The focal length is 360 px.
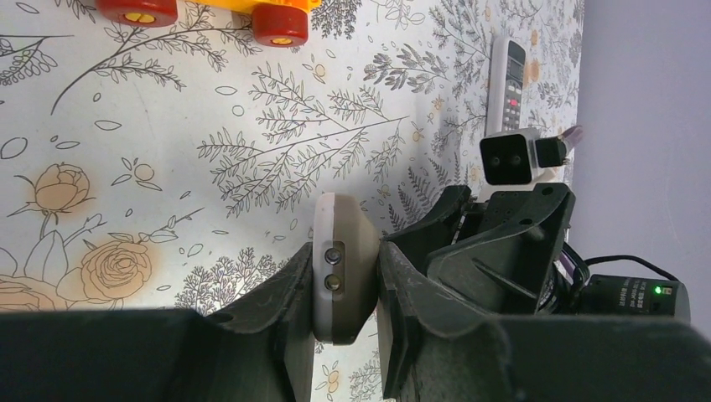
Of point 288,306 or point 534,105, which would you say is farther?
point 534,105

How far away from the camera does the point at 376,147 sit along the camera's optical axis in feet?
0.872

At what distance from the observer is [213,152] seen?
7.10 inches

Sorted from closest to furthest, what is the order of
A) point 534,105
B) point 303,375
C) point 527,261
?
point 303,375 → point 527,261 → point 534,105

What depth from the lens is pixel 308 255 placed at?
12.3 cm

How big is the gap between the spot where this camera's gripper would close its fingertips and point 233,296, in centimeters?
8.7

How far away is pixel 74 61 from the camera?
0.454 ft

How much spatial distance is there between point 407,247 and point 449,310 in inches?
6.56

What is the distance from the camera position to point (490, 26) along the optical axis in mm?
368

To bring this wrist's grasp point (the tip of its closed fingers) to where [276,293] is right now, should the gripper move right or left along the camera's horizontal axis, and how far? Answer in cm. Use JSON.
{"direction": "left", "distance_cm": 1.8}

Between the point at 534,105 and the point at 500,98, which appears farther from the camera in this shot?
the point at 534,105

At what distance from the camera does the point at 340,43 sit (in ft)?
0.759

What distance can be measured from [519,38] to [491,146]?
213 millimetres

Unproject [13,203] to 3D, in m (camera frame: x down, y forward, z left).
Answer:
(-0.001, 0.131, 0.126)

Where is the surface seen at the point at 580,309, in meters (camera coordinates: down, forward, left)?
(0.077, 0.264, -0.165)

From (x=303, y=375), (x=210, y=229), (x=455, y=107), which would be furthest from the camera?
(x=455, y=107)

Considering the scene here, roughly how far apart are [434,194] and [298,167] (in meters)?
0.152

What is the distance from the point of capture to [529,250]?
0.739ft

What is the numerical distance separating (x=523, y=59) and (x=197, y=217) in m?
0.378

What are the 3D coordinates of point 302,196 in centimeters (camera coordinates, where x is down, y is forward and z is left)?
(-0.5, 22.3, 3.4)

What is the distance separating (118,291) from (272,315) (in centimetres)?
12.2

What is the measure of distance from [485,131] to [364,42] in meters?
0.194

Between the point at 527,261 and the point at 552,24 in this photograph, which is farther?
the point at 552,24

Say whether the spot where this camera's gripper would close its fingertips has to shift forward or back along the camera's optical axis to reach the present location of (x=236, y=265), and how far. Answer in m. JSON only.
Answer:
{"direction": "forward", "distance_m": 0.047}

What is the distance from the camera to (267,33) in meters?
0.171

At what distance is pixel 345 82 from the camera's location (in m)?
0.238

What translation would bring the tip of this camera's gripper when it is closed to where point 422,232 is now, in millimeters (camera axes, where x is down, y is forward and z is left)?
(1, 103, -48)
